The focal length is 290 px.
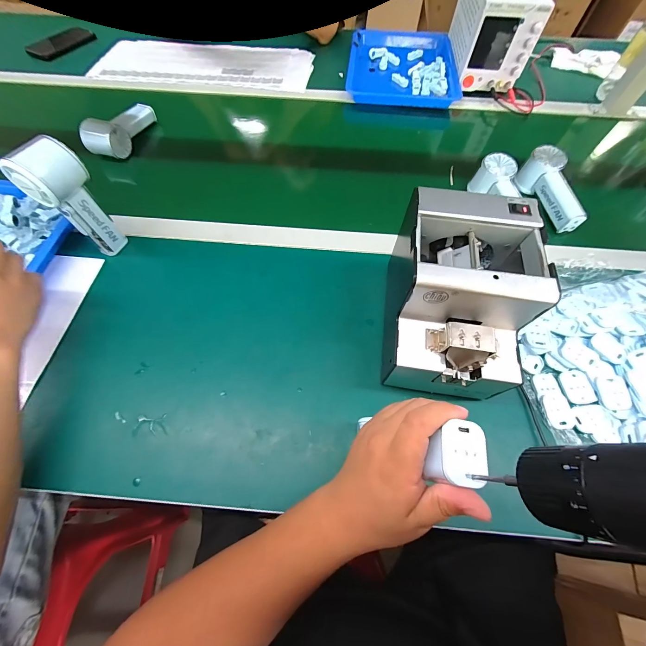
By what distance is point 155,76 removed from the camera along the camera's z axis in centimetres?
71.9

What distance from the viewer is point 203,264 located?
45.5cm

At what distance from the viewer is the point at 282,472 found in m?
0.31

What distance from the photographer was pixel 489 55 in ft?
2.92

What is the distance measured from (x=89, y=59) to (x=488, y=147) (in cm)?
110.4

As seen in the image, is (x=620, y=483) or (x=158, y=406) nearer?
(x=620, y=483)

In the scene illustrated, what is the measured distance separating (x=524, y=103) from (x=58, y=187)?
3.010 feet

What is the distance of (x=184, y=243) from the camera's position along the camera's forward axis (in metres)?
0.47

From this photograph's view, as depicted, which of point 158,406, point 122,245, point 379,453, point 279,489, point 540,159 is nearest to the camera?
point 379,453

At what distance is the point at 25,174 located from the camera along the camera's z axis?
322mm

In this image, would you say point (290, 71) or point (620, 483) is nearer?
point (620, 483)

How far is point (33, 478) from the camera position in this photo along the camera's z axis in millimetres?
304

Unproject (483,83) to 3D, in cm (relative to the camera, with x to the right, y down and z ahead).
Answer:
(37.4, -56.0, 67.8)

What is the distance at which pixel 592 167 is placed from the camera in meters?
0.92

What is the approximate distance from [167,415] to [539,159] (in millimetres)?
697

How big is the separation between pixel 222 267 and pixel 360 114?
0.63m

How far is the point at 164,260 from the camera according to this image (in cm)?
45.7

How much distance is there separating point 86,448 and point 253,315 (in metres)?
0.24

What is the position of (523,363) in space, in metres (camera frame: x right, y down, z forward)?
(0.256, 0.052, 0.369)

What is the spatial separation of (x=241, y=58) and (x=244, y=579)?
3.513 feet

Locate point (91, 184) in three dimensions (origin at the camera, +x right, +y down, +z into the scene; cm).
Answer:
(-43.7, -26.2, 54.8)

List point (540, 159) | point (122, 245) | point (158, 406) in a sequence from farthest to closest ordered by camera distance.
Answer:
point (540, 159) → point (122, 245) → point (158, 406)

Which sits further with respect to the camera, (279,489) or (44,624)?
(44,624)
